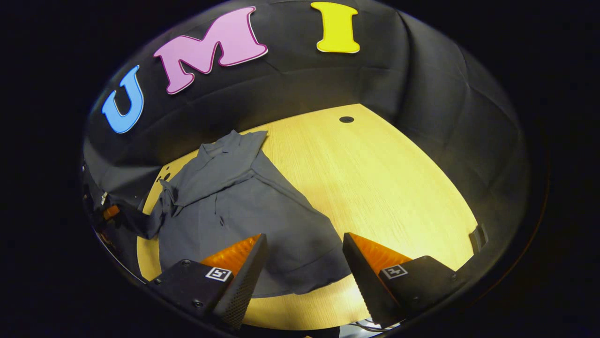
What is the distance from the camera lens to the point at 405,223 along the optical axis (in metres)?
0.21

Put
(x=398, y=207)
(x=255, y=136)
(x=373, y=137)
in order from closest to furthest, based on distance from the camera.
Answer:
(x=398, y=207) < (x=373, y=137) < (x=255, y=136)

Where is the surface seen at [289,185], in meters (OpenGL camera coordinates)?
(-0.026, -0.033, -0.340)

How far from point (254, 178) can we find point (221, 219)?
0.15 meters

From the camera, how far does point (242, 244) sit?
114 millimetres

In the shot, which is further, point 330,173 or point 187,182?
point 187,182

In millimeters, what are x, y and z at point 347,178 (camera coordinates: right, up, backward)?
(106, -13, -327)

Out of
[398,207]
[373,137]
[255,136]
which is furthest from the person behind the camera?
[255,136]

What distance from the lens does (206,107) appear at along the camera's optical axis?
42.3 centimetres

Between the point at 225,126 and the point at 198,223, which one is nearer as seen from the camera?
the point at 198,223

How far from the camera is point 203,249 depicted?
0.829 feet

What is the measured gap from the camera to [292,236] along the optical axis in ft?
0.83

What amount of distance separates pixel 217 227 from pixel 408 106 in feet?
2.79

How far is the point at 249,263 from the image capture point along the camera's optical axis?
8.5 centimetres

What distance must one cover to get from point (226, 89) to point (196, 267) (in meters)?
0.54

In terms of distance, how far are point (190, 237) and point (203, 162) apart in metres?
0.34

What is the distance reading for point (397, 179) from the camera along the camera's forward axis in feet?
0.94

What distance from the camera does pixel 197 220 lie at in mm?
317

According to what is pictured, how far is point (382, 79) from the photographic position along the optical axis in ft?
1.45

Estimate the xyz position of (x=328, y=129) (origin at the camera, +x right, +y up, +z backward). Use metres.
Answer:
(0.095, 0.167, -0.484)

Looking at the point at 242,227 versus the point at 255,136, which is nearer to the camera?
the point at 242,227

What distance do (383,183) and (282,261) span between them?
0.881 ft

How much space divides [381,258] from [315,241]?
0.17 m
